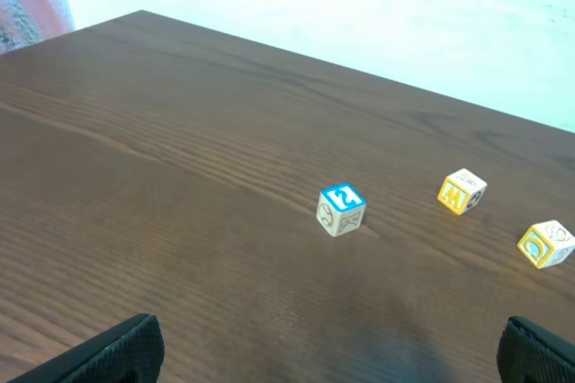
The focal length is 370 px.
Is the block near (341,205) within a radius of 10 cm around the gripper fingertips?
Nope.
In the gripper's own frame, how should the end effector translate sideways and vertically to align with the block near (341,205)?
Right 1.1 cm / down 6.1 cm.
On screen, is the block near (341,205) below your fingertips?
Nope.
